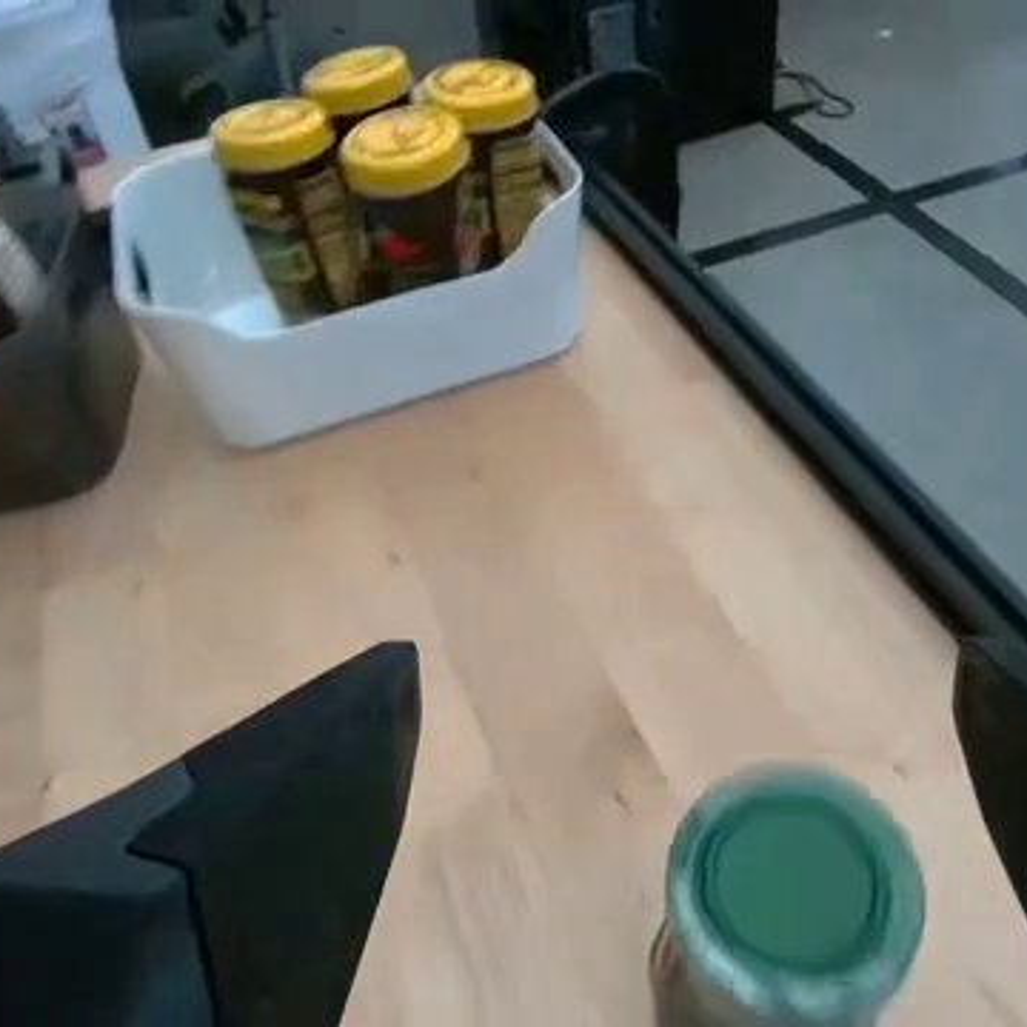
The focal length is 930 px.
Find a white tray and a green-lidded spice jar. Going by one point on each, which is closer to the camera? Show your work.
White tray: at (283, 380), depth ~ 39.0 cm
Green-lidded spice jar: at (797, 885), depth ~ 16.0 cm
Depths: 16.0 < 39.0
Closer to the camera: green-lidded spice jar
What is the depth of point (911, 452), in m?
1.561
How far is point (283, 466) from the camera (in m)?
0.405
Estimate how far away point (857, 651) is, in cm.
31.6
